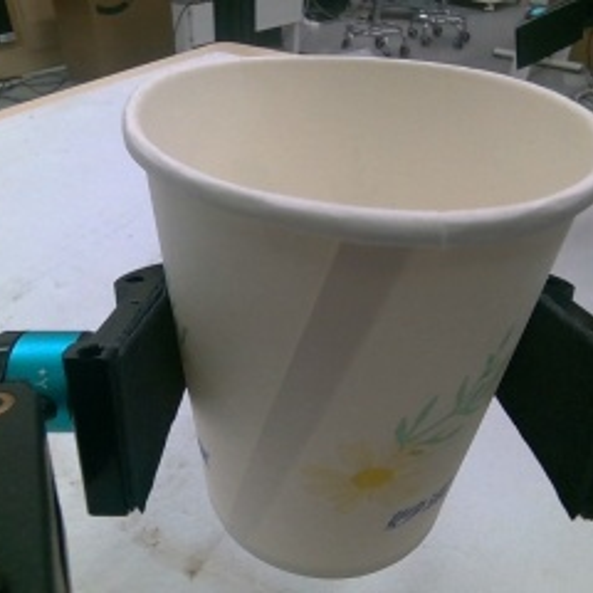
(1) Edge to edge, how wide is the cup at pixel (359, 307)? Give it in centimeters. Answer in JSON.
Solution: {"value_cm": 5.6}
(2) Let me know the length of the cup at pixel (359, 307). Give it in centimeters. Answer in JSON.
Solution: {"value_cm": 8.0}
